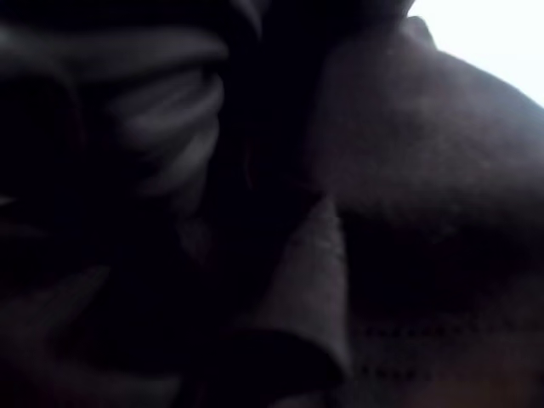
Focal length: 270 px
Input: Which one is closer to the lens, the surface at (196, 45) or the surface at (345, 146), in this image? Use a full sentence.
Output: When the surface at (196, 45) and the surface at (345, 146) are compared by distance to the camera, the closer is the surface at (196, 45).
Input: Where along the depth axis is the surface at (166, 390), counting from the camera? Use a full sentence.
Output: In camera coordinates, the surface at (166, 390) has a depth of 72 mm.
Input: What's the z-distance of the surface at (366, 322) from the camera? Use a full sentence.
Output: The camera depth at the surface at (366, 322) is 81 mm.
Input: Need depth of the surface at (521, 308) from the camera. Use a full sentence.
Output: The z-distance from the camera to the surface at (521, 308) is 76 mm.
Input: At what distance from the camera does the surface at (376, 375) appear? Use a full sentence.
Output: Judging by eye, the surface at (376, 375) is 73 mm from the camera.
